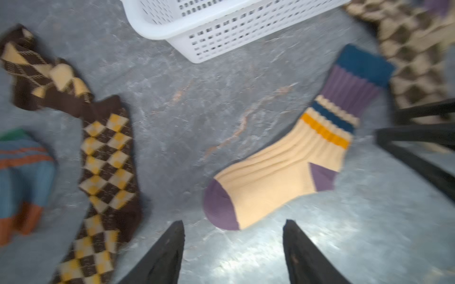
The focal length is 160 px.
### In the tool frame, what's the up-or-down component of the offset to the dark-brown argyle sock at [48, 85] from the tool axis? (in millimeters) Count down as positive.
-46

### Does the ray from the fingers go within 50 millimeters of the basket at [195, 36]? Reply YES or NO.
NO

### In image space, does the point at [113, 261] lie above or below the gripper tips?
below

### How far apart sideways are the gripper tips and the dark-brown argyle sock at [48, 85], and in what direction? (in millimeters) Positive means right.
-293

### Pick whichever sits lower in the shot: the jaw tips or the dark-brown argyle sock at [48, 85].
the jaw tips

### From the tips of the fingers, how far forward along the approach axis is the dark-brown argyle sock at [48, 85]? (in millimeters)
206

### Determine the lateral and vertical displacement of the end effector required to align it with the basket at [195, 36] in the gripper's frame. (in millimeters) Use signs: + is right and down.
(-40, -105)

